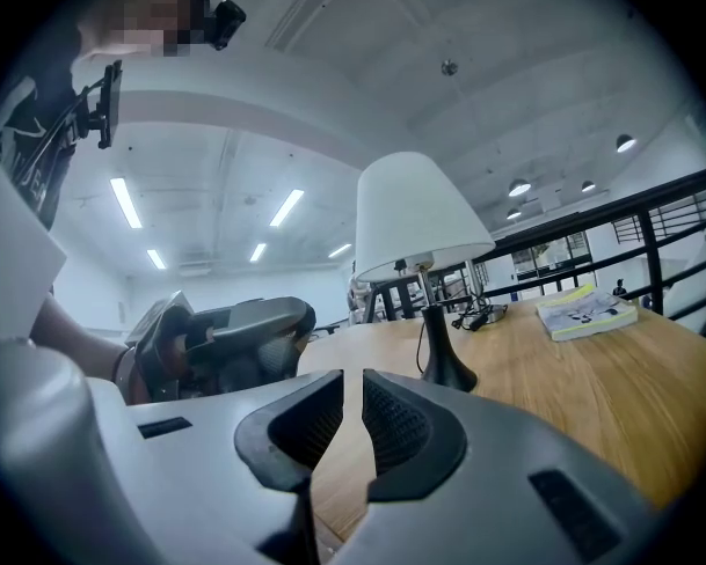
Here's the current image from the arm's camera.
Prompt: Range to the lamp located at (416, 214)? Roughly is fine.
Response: I'd estimate 19 cm.

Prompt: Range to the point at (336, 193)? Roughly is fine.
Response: I'd estimate 419 cm.

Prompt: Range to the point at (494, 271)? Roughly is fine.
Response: I'd estimate 595 cm.

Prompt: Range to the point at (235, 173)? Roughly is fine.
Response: I'd estimate 252 cm.

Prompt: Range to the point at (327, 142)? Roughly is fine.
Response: I'd estimate 119 cm.

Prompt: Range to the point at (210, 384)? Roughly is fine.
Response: I'd estimate 12 cm.

